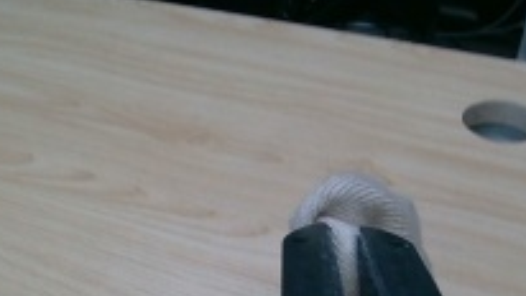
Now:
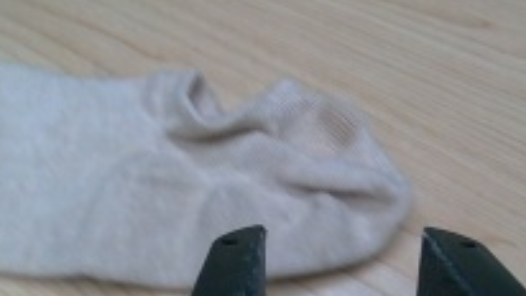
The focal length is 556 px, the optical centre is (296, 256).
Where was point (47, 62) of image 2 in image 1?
out of view
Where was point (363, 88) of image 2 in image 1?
[111, 282]
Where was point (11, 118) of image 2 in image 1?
out of view
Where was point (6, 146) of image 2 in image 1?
out of view
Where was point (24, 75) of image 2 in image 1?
out of view
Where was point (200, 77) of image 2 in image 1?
out of view
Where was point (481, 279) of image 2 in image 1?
on the gripper
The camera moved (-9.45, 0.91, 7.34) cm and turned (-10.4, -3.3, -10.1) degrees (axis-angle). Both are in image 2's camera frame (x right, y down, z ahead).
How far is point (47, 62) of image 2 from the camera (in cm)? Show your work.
Match in image 1: out of view, so can't triangulate
Estimated depth ≈ 19.9 cm
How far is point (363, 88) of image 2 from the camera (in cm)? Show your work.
Match in image 1: (111, 282)
Lens distortion: small
Without the rotation = (111, 282) rotated by (10.4, 3.3, 10.1) degrees = (151, 151)
Shift in x = 151 - 363 = -212 px
Pixels from centre = 151 - 296 = -145 px
Depth = (focal length * move right - pixels from centre * move ahead) / shift = (556 * (-9.45) - (-145) * 7.34) / (-212) = (-5254.2 - (-1064.3)) / (-212) = -4189.9 / (-212) = 19.8 cm
